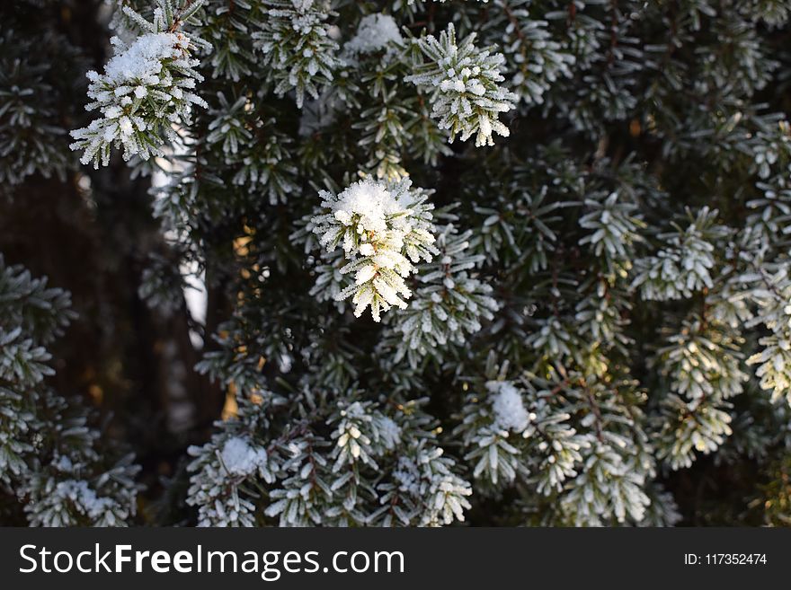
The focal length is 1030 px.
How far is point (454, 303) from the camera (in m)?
0.654
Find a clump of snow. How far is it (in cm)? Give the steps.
Position in the image: (145, 57)
Opposite edges: (106, 77), (186, 38)
Apparent size = √((186 - 106)² + (77 - 38)²) = 89 px
True size ≈ 4.8 cm
Depth = focal length · true size / apparent size = 1030 · 4.8 / 89 = 55.6 cm
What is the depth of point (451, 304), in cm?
65.4
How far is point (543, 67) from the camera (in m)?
0.686
